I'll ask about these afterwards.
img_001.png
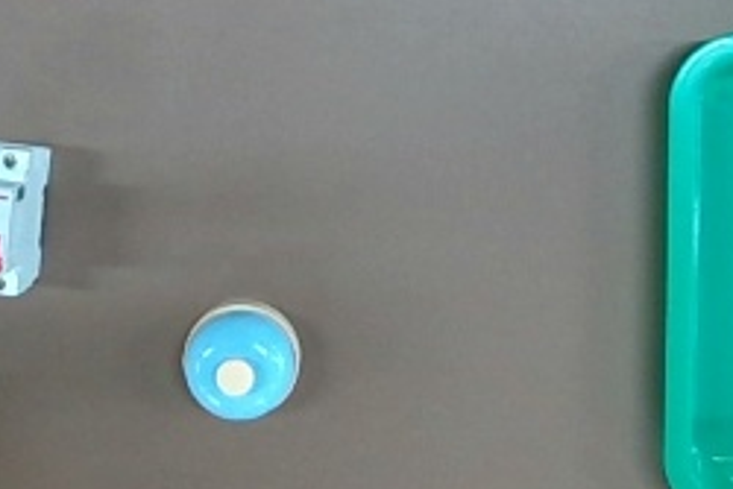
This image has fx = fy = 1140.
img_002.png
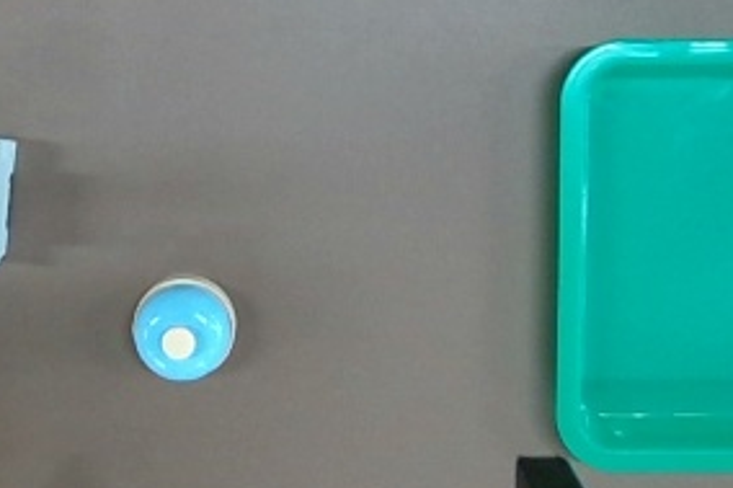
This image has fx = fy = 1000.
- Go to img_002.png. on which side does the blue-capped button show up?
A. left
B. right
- A
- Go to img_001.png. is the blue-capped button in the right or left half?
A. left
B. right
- A
